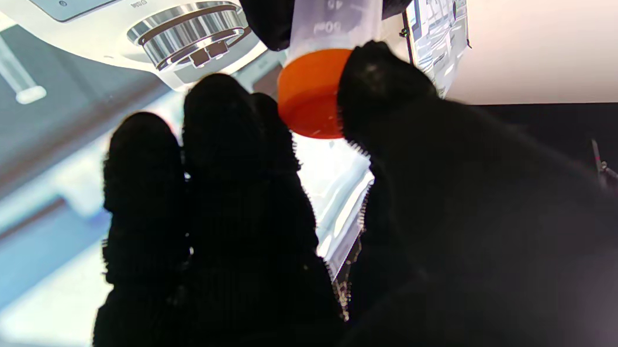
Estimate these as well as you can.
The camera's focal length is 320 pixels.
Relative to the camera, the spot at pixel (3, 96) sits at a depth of 425 mm.
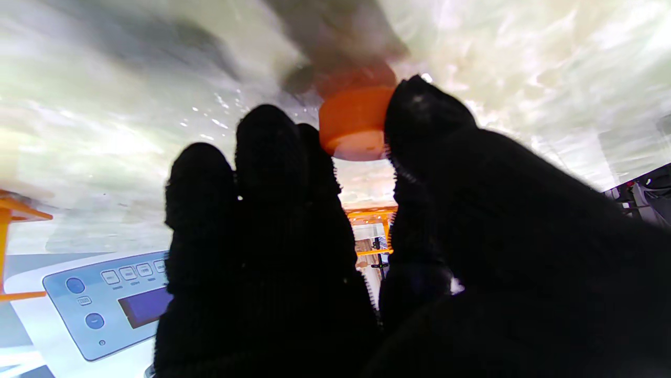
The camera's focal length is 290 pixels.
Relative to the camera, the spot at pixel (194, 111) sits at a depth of 98 mm.
